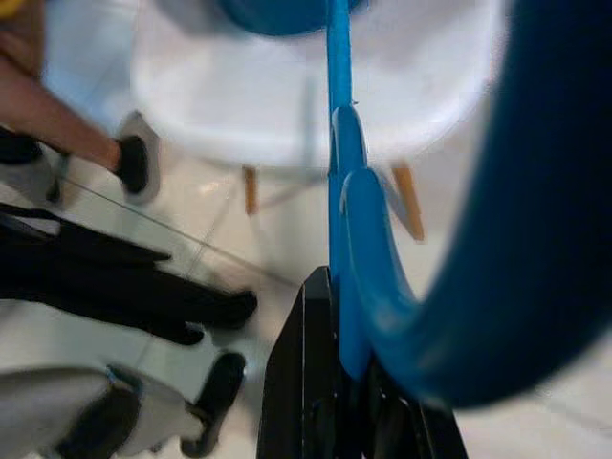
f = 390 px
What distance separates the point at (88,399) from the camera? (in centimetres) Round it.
About 37 centimetres.

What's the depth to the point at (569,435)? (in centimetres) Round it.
About 61 centimetres.

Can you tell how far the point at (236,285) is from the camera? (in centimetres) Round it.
About 84 centimetres.

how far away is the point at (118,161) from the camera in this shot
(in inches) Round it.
About 36 inches.

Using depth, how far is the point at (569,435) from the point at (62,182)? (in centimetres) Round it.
About 122 centimetres.

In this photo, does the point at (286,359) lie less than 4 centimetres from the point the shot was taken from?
Nope.

